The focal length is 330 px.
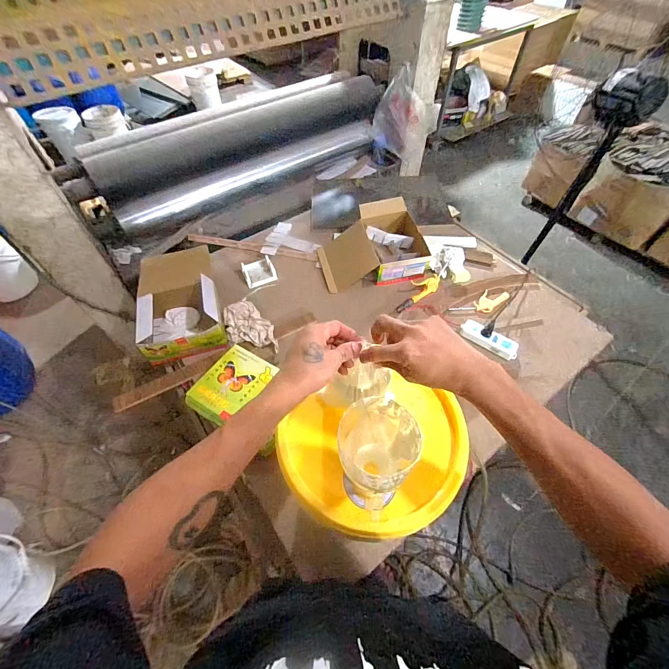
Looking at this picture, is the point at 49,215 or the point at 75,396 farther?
the point at 75,396

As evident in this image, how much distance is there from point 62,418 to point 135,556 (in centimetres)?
187.9

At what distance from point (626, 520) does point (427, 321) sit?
0.834 feet

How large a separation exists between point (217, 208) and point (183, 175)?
7.62 inches

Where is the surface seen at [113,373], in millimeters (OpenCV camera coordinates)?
(-1174, 202, 1759)

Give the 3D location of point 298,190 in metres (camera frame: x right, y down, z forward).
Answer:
(-0.189, -0.766, 1.739)

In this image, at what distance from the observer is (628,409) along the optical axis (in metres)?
1.755

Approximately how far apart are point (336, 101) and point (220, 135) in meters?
0.597

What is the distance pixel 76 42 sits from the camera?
93.1cm

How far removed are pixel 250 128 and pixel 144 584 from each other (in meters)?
1.748

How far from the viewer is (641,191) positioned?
1995 millimetres

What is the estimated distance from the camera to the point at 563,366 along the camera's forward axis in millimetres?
1039

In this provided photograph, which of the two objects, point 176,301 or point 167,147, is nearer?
point 176,301

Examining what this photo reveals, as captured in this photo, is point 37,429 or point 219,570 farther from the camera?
point 37,429

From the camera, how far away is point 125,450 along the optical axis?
1602mm

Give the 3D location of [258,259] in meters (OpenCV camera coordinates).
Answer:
(-0.292, -0.292, 1.269)

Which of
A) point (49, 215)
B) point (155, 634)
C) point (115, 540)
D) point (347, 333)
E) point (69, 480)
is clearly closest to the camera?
point (115, 540)

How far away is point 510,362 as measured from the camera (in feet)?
3.488

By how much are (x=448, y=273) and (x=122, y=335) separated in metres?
1.427

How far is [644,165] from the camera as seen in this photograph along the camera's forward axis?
79.07 inches

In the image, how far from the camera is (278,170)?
167.0cm

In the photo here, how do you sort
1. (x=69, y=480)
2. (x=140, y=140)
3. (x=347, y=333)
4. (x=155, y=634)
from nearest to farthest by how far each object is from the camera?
(x=347, y=333), (x=155, y=634), (x=140, y=140), (x=69, y=480)

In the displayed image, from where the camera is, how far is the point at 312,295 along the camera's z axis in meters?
1.176
